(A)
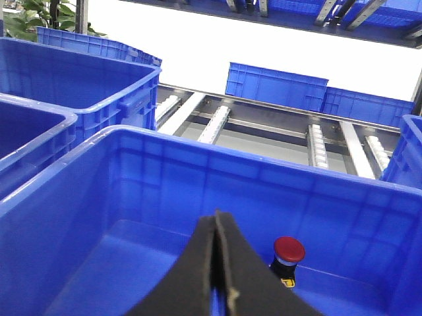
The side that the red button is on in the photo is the right.
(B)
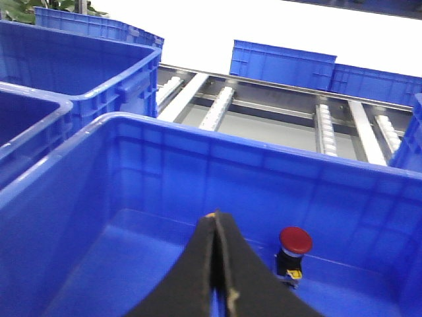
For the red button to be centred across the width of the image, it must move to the left.
